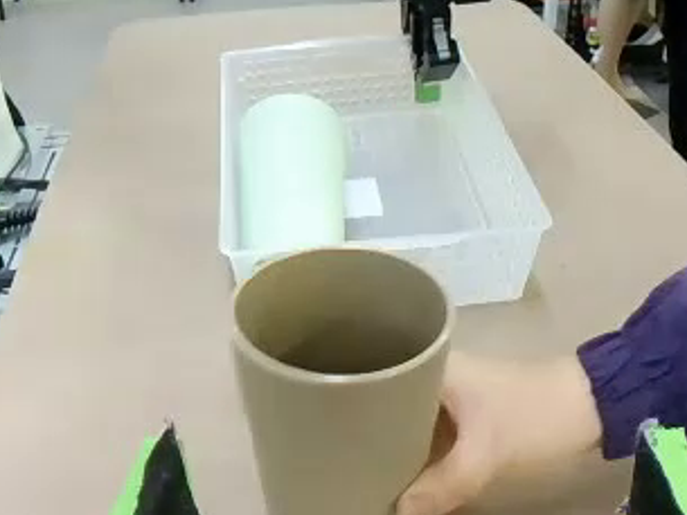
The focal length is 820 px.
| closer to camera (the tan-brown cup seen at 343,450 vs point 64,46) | The tan-brown cup seen at 343,450. |
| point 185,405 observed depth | 49.0 centimetres. |
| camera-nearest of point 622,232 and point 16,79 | Point 622,232. |
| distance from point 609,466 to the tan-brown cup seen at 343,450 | 20.8 centimetres. |
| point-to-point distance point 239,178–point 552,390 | 27.9 centimetres. |
